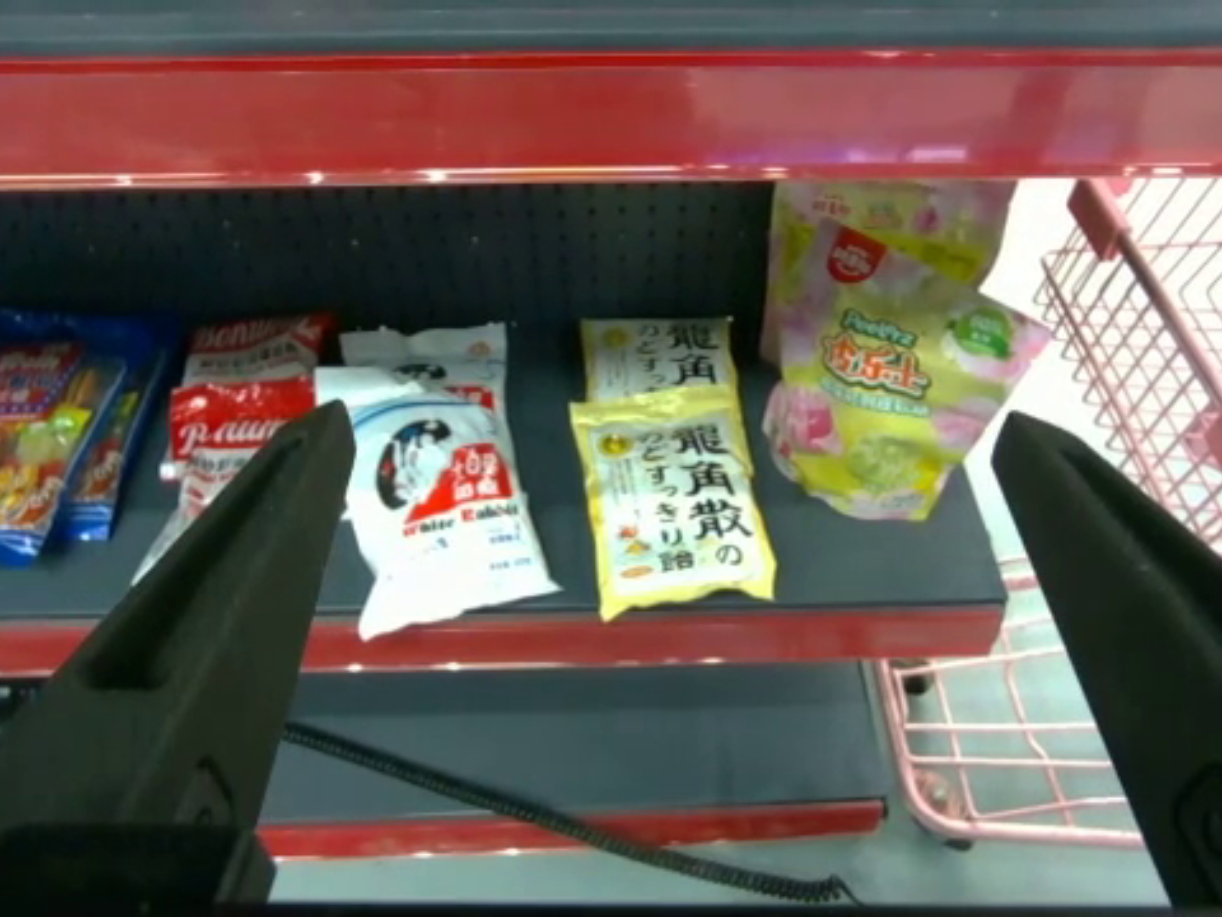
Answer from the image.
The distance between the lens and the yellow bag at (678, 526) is 0.603 m.
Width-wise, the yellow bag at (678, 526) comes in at 0.122 m.
